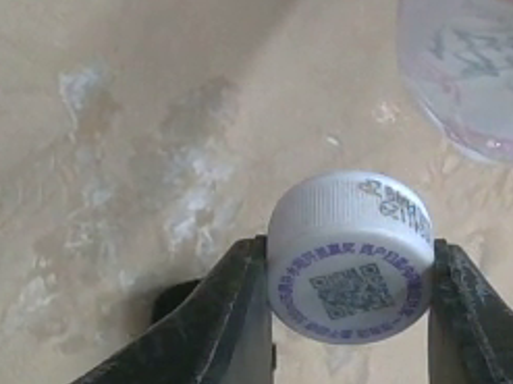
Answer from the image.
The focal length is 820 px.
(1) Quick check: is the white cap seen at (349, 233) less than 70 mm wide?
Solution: Yes.
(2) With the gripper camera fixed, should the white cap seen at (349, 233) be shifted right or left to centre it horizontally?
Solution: Left.
